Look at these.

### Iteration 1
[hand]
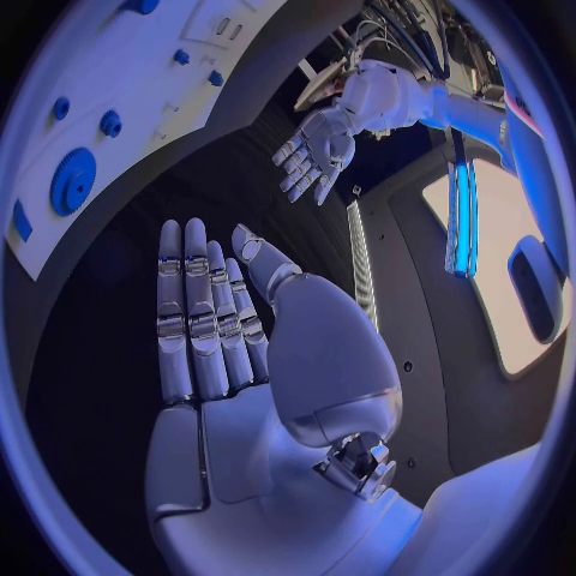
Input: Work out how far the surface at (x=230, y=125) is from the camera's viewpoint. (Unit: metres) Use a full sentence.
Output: The surface at (x=230, y=125) has a depth from the camera of 0.41 m.

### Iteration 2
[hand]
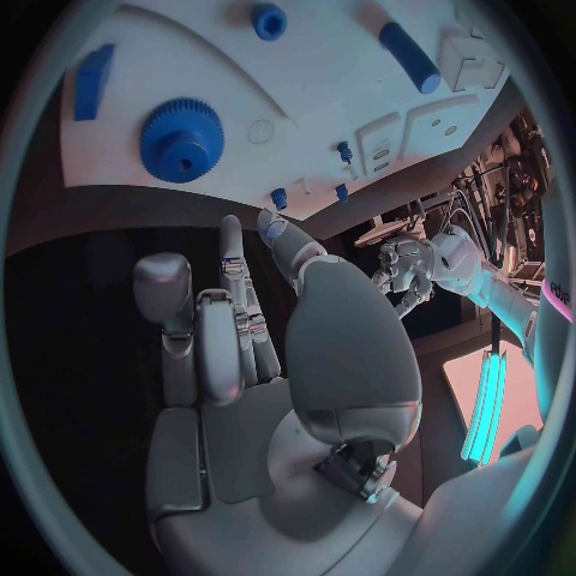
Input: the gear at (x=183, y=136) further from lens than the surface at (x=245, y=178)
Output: nope
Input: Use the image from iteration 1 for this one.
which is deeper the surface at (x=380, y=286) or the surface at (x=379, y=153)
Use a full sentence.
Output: Between the surface at (x=380, y=286) and the surface at (x=379, y=153), the greater distance from the camera belongs to the surface at (x=379, y=153).
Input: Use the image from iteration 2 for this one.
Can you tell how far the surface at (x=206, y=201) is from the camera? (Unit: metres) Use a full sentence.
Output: Seen from the camera, the surface at (x=206, y=201) lies at a depth of 0.18 m.
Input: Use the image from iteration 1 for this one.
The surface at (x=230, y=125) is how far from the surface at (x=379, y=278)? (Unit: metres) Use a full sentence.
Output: The direct distance between the surface at (x=379, y=278) and the surface at (x=230, y=125) works out to 1.82 m.
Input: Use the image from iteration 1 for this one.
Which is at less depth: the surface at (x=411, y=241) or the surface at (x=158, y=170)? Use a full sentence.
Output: Weighing the surface at (x=411, y=241) against the surface at (x=158, y=170) for camera distance, the nearer is the surface at (x=158, y=170).
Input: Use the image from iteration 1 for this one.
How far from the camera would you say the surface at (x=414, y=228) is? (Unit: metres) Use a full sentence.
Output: Looking through the camera, the surface at (x=414, y=228) is about 1.51 m away.
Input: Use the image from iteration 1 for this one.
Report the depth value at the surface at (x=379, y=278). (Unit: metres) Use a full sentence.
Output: The surface at (x=379, y=278) has a depth from the camera of 1.66 m.
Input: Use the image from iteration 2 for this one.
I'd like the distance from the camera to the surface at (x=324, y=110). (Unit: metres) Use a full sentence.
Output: The camera sees the surface at (x=324, y=110) at a depth of 0.10 m.
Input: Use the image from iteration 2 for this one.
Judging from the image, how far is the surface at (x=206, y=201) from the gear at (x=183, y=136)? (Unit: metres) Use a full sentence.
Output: Between the surface at (x=206, y=201) and the gear at (x=183, y=136), the distance is 0.12 m.
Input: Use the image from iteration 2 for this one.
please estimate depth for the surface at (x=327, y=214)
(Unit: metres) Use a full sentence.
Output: Along the camera's viewing axis, the surface at (x=327, y=214) is 0.39 m out.
